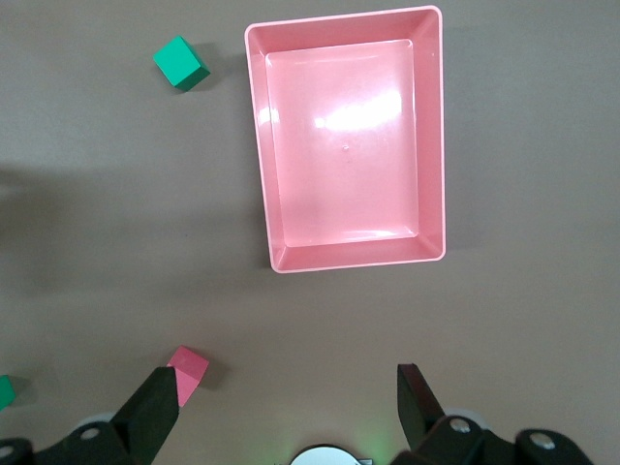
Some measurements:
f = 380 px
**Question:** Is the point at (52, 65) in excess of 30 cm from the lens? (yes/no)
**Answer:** yes

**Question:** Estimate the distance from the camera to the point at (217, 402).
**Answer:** 68.5 cm

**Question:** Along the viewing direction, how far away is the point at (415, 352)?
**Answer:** 65.0 cm

